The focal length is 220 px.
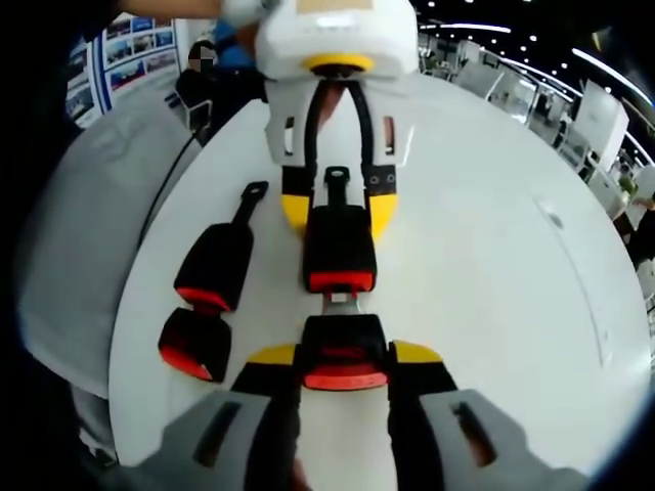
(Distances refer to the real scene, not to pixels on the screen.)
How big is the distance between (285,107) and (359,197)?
0.412 ft

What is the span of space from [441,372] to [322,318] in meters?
0.076

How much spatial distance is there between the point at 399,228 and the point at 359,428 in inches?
6.59

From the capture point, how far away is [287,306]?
5.98 inches

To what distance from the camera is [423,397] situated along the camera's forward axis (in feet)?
0.190

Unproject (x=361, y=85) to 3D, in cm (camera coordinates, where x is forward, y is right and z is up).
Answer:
(10.1, 1.6, 9.7)

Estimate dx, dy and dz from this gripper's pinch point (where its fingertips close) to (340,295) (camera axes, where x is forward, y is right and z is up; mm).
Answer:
(22, -1, 30)

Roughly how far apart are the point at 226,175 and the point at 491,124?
72.8cm

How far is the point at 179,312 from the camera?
0.121 metres

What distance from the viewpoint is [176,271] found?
16.8cm

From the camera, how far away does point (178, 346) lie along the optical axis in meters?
0.102

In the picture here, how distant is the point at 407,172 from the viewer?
0.824 feet

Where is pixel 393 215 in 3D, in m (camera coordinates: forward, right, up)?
(0.205, 0.057, 0.033)

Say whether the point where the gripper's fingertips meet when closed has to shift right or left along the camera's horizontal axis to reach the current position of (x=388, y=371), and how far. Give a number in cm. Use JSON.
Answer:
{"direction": "right", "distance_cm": 2.4}

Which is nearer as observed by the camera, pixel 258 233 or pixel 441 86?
pixel 258 233

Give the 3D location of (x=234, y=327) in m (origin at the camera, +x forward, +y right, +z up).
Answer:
(0.140, -0.074, -0.058)

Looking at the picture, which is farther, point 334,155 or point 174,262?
point 334,155

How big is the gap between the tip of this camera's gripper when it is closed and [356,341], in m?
0.018

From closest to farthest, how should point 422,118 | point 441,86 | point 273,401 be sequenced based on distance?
point 273,401 < point 422,118 < point 441,86

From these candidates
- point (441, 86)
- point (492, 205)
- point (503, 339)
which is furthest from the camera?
point (441, 86)

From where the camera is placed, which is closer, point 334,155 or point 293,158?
point 293,158

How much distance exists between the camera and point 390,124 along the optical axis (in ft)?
0.387

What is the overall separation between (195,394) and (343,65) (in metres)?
0.226

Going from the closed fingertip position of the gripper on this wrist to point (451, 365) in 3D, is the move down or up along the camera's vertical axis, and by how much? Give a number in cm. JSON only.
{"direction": "down", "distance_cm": 2.1}

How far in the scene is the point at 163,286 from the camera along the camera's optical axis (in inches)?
6.19

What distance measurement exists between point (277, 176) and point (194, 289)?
0.171m

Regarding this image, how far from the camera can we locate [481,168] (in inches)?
10.78
